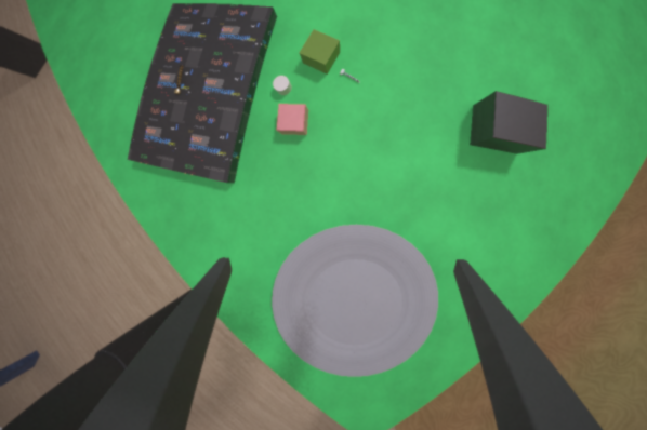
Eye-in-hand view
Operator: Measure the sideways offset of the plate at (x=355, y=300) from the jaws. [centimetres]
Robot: Right by 1.3 centimetres.
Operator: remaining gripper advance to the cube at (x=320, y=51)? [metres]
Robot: Approximately 0.291 metres.
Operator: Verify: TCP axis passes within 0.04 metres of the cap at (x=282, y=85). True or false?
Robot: False.
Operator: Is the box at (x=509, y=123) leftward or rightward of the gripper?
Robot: Right.
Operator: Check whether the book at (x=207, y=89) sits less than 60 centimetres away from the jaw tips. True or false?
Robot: True.
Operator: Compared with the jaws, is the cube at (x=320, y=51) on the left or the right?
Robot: Left.
